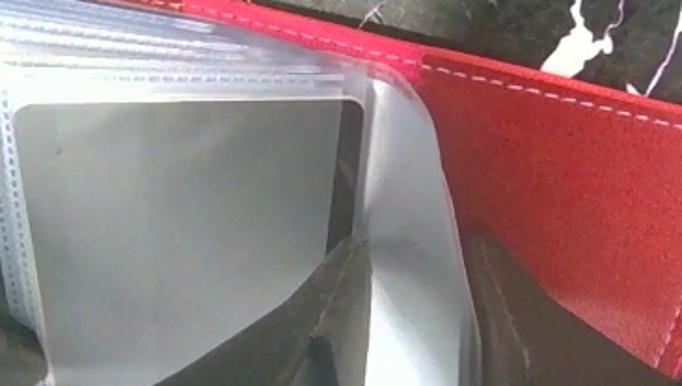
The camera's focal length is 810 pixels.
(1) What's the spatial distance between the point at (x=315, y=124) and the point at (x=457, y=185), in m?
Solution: roughly 0.029 m
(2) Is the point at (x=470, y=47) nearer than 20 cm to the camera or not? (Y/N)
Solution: Y
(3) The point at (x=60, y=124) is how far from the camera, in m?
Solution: roughly 0.137 m
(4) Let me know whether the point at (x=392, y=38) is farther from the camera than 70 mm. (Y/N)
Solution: Y
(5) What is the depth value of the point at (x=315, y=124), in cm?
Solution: roughly 13.6 cm
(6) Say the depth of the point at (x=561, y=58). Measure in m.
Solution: roughly 0.129 m
